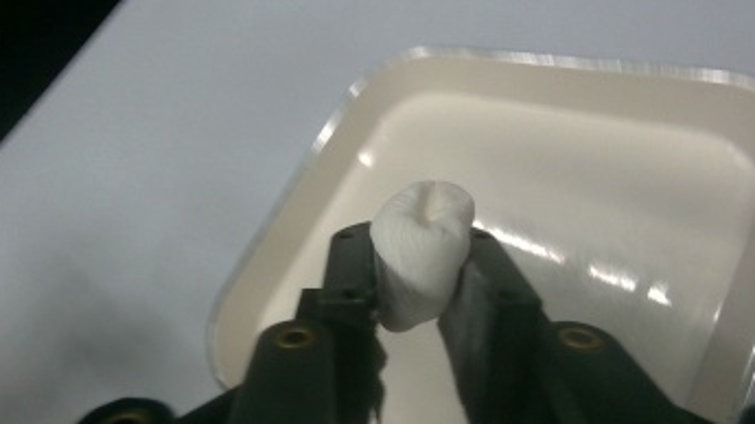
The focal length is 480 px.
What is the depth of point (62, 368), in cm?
22.8
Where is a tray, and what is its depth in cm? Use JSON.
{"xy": [637, 169], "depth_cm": 14.9}
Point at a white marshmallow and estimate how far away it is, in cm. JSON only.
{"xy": [419, 228], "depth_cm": 9.1}
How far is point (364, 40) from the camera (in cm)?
24.2
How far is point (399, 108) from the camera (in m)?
0.205
